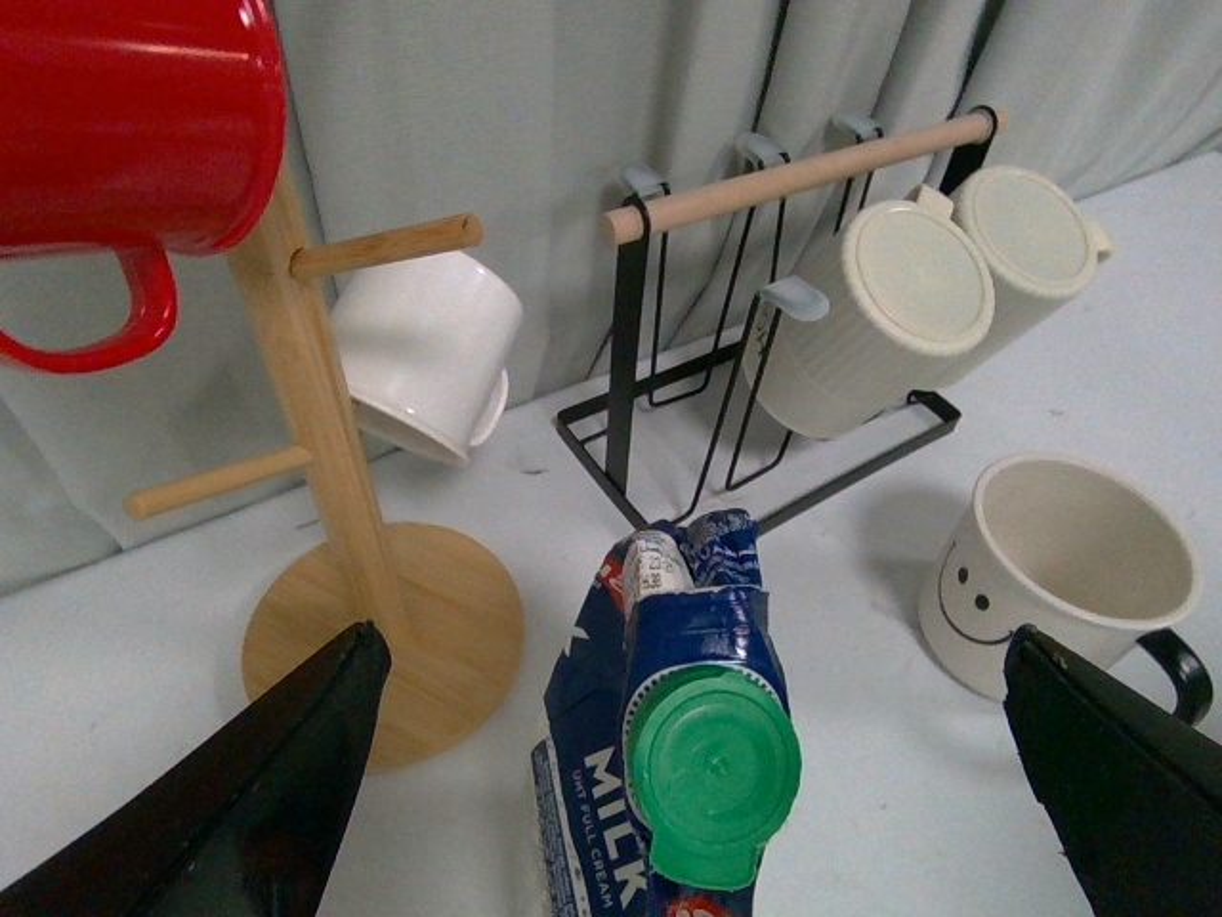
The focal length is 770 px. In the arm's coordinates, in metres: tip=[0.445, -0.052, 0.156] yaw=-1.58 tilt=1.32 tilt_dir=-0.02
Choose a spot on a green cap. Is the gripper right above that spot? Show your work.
Green cap: pixel (711, 765)
Going straight down, the gripper lands at: (652, 757)
Error right in the image ≈ 0.010 m
Error up in the image ≈ -0.001 m
Image right, in the arm's axes = (cos(yaw), sin(yaw)) = (cos(-1.58), sin(-1.58)) = (-0.009, -1.000)
Image up, in the arm's axes = (-sin(yaw), cos(yaw)) = (1.000, -0.009)
Move = error right · image right + error up · image up = 0.010 · (-0.009, -1.000) + (-0.001) · (1.000, -0.009) = (-0.001, -0.010) m
New position = tip + move = (0.445, -0.052) + (-0.001, -0.010) = (0.444, -0.062) m
Length of the move = √((-0.001)² + (-0.010)²) = 0.010 m
Lined up (within 0.02 m)? 0.010 < 0.02, so yes
